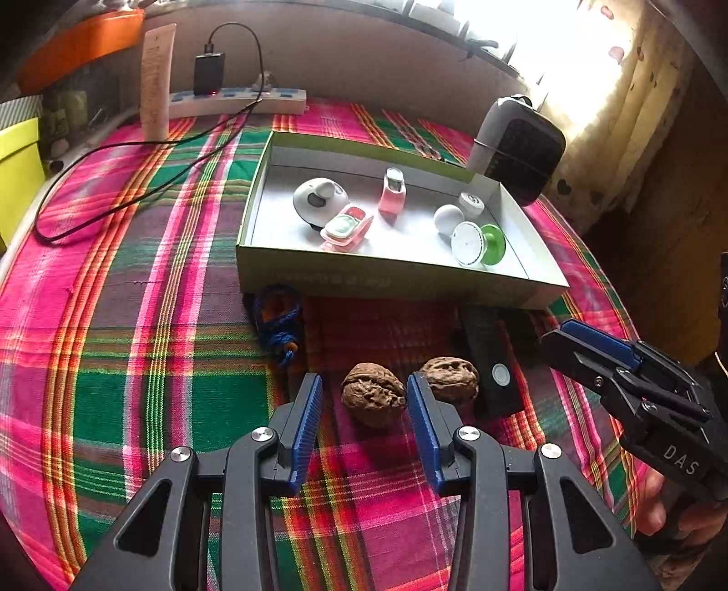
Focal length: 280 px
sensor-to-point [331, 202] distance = 177mm
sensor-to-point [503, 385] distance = 131mm
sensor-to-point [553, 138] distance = 232mm
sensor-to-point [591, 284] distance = 285mm
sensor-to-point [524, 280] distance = 165mm
